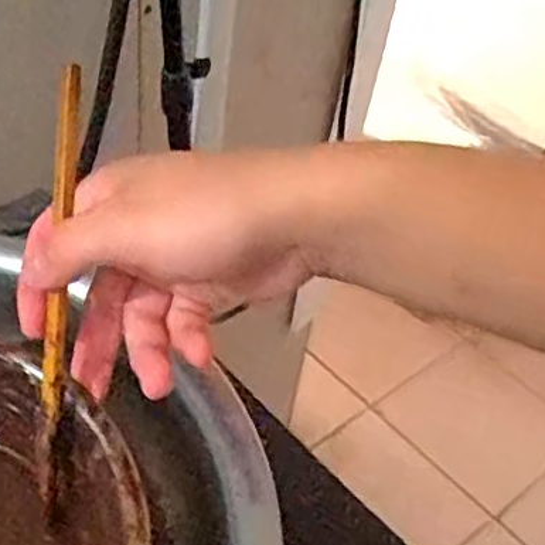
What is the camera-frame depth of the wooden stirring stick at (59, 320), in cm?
32.9
